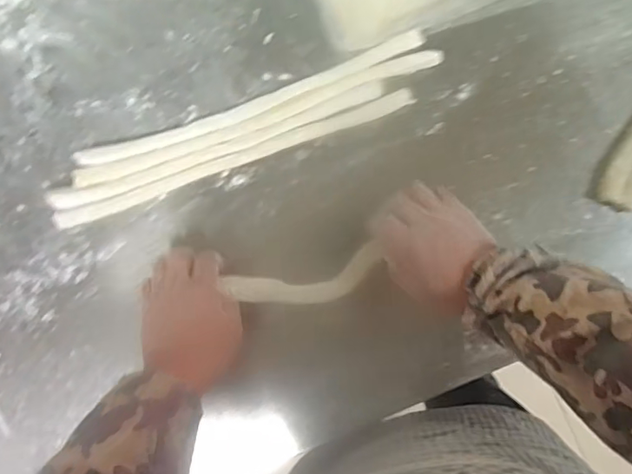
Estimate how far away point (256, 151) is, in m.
0.553
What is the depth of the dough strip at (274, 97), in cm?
55.5
